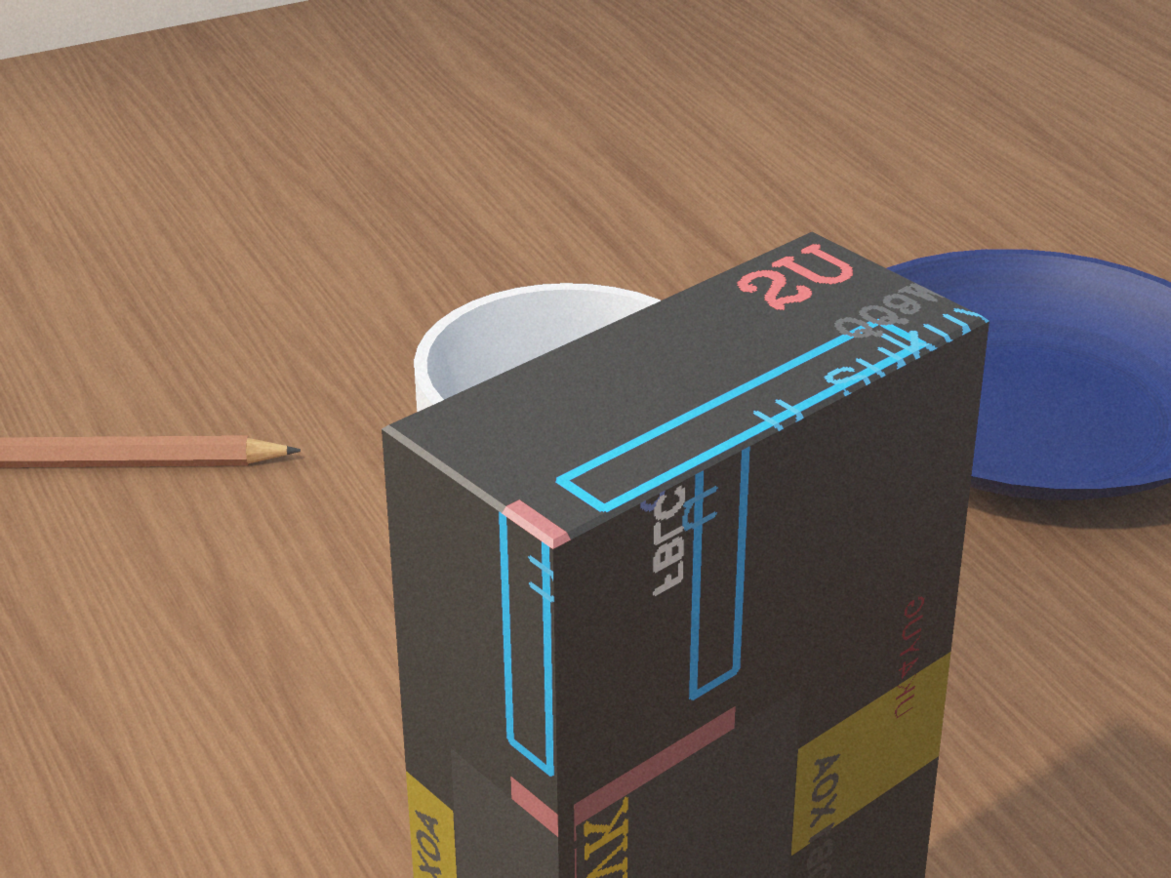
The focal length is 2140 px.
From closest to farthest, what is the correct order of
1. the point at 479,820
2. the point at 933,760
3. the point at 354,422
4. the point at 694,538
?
the point at 694,538
the point at 479,820
the point at 933,760
the point at 354,422

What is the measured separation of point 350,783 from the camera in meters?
0.508

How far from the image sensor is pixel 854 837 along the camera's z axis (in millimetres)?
384

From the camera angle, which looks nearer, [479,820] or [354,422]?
[479,820]

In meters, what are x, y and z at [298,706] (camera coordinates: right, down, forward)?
(-0.071, 0.066, 0.531)

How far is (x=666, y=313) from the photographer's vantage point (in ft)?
1.121

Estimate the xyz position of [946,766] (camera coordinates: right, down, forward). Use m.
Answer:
(0.086, 0.078, 0.512)

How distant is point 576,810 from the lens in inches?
12.68

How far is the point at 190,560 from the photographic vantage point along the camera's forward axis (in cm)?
58.1

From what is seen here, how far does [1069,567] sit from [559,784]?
0.293m

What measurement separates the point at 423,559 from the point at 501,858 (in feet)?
0.173

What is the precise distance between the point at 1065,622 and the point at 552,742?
27.7 centimetres

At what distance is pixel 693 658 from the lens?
0.326m

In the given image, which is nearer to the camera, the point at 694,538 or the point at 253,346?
the point at 694,538

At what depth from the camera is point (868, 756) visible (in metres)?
0.375

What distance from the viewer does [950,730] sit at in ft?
1.715

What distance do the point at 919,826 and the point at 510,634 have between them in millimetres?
124

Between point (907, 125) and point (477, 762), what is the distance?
51.5cm

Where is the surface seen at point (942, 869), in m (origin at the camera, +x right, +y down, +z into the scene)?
(0.081, 0.097, 0.484)

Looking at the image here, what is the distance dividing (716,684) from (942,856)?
0.175 m

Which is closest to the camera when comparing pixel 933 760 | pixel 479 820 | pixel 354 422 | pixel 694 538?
pixel 694 538

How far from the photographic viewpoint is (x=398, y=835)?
1.620 ft
